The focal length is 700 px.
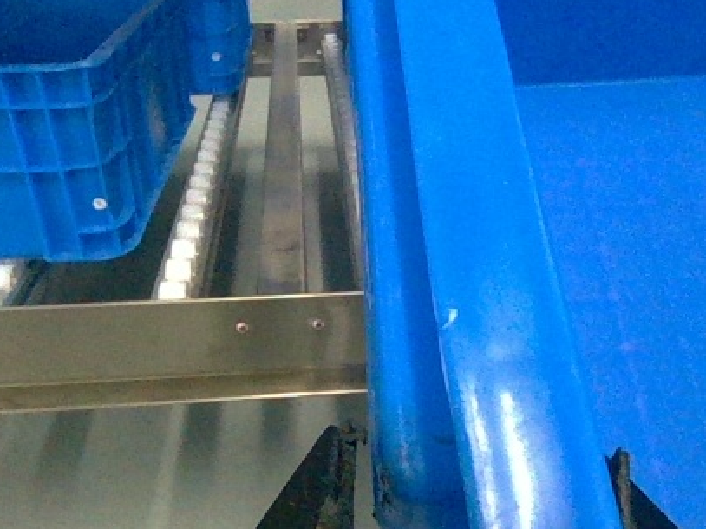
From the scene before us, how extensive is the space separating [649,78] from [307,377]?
373 millimetres

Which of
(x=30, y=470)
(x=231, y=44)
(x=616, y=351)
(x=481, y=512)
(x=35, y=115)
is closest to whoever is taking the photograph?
(x=481, y=512)

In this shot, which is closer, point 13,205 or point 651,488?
point 651,488

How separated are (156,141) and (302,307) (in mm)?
304

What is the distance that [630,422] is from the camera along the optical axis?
23.3 cm

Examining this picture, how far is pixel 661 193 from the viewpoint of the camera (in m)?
0.276

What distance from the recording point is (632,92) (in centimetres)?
30.3

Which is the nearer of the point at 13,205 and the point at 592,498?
the point at 592,498

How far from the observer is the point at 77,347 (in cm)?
55.2

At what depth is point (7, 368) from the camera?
0.562 meters

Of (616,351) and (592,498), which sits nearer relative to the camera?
(592,498)

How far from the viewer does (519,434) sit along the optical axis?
7.2cm

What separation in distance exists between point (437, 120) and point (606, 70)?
241 mm

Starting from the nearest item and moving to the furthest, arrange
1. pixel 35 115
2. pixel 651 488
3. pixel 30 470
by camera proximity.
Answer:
pixel 651 488 < pixel 35 115 < pixel 30 470

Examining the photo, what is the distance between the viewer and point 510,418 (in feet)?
0.240

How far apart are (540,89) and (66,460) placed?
2.332 ft

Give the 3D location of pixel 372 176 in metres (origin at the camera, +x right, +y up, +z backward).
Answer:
(0.003, 0.013, -0.101)

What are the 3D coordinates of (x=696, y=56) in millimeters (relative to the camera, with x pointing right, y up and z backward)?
(149, 90, -302)

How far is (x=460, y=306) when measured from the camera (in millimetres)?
79

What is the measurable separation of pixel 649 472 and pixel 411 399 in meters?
0.171

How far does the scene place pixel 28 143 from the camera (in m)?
0.550

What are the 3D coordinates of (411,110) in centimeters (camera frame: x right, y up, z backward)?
(0.8, 2.1, -9.5)

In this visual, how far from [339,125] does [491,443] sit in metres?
0.672
